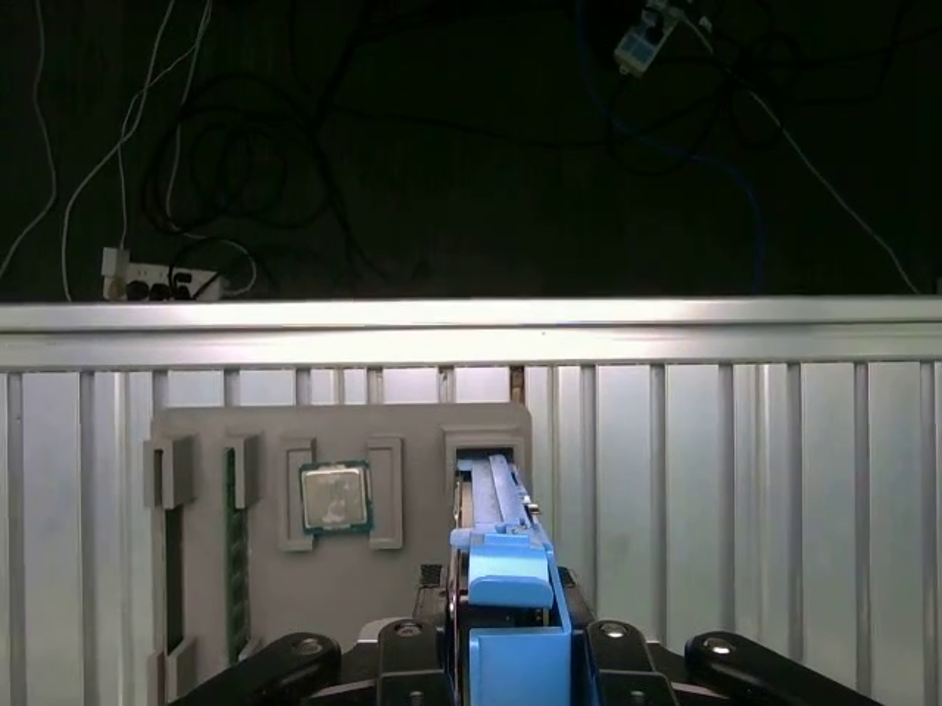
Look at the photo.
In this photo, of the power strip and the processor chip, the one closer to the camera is the processor chip.
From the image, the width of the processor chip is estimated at 36 millimetres.
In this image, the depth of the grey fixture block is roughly 314 millimetres.
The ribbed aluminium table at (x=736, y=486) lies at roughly 330 millimetres from the camera.
